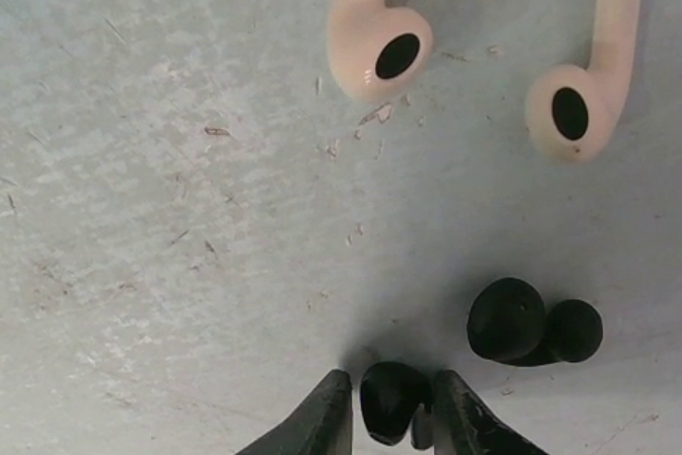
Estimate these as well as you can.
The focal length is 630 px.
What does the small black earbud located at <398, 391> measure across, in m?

0.017 metres

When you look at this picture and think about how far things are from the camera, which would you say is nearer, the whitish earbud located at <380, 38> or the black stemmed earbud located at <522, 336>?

the whitish earbud

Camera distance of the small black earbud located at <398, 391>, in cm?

14.2 centimetres

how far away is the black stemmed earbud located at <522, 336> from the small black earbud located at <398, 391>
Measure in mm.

33 millimetres

